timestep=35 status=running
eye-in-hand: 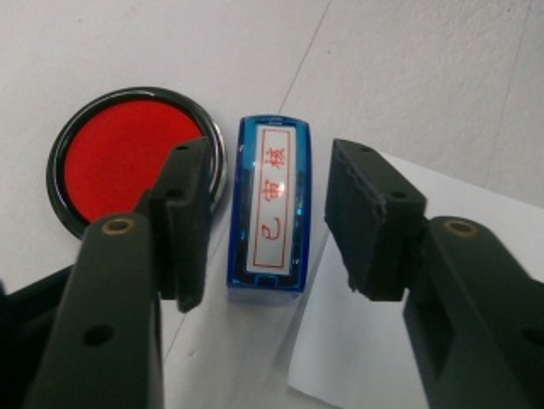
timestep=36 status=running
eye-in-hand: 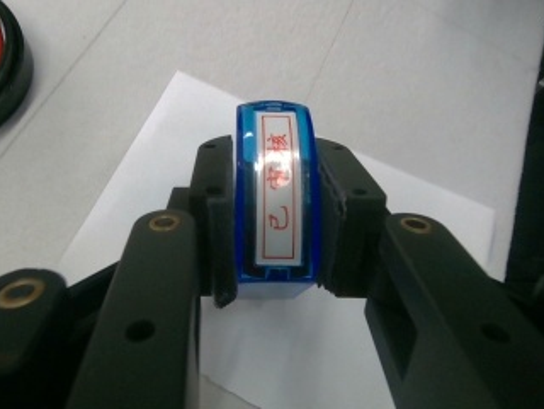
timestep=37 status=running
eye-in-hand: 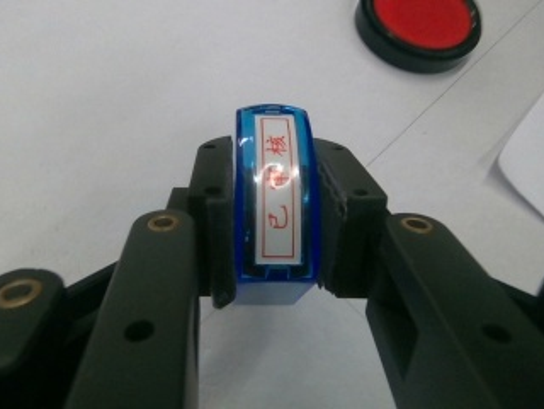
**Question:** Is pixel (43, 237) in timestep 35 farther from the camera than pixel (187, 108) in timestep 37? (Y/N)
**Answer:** N

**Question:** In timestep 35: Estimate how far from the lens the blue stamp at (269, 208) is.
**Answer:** 10.3 centimetres

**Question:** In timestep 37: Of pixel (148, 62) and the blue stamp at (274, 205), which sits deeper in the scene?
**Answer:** pixel (148, 62)

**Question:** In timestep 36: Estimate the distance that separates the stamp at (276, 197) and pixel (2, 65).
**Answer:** 11.1 centimetres

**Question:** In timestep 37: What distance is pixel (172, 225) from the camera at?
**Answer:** 7.7 centimetres

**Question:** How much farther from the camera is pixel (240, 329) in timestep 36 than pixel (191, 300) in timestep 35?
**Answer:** 4.2 centimetres

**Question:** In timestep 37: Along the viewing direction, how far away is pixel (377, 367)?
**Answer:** 14.7 centimetres

